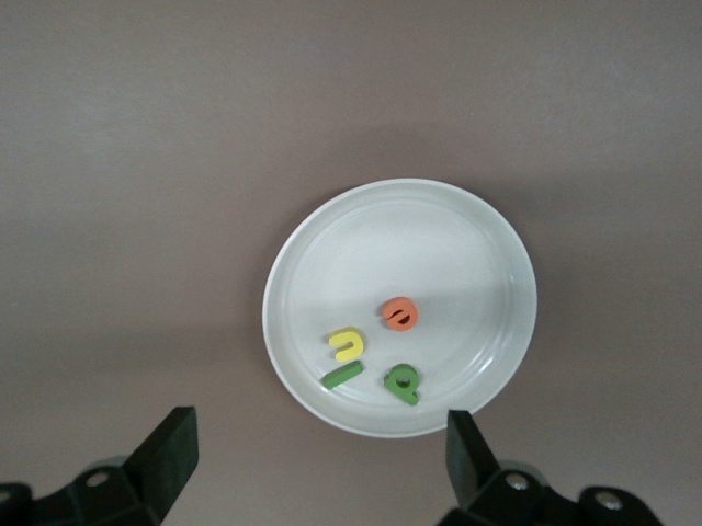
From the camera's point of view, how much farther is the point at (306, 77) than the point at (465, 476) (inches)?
6.4

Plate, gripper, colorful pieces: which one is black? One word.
Gripper

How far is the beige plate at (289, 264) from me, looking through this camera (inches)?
11.7

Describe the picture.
A round white plate holding four small colorful pieces shaped like letters or numbers sits on a plain grayish-brown surface, with two black gripper fingers at the bottom edge.

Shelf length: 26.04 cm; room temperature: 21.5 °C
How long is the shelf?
The shelf is 26.04 cm long.

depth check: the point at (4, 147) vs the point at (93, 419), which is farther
point at (93, 419)

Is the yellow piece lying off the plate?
No, the yellow piece is on the plate.

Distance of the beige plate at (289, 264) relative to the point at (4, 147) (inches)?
8.2

